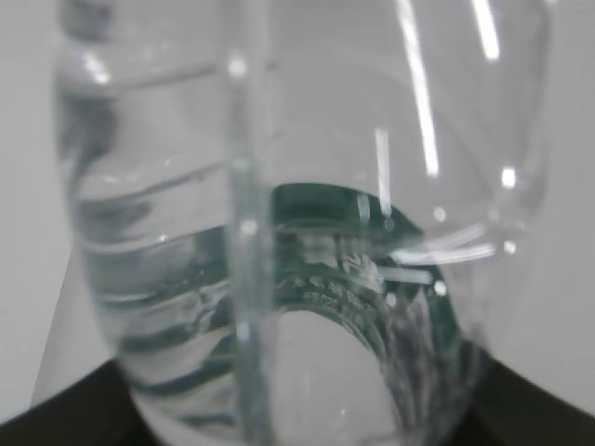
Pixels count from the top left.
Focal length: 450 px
Which is at a greater distance from the camera, the point at (21, 358) or the point at (47, 425)? -> The point at (21, 358)
If you stretched a string from the point at (576, 261) straight to the point at (495, 376), how long would it be (cm)? -> Roughly 29.6 cm
Not the pixel distance, the real one: how far is the point at (580, 180) from the point at (47, 425) (cm)? -> Roughly 36.3 cm
Estimate how far from the lens the point at (576, 261) is. Give it in cm. -> Roughly 32.6 cm
Give me the range from the camera to the point at (10, 302). Give it in cm. -> Roughly 39.4 cm
What's the depth to the point at (580, 180) (cm)? -> Roughly 33.3 cm
How far back from the lens is the point at (77, 412) (cm)? -> Roughly 6.6 cm
The point at (495, 376) is how far from the camera (cm)? -> Roughly 7.8 cm
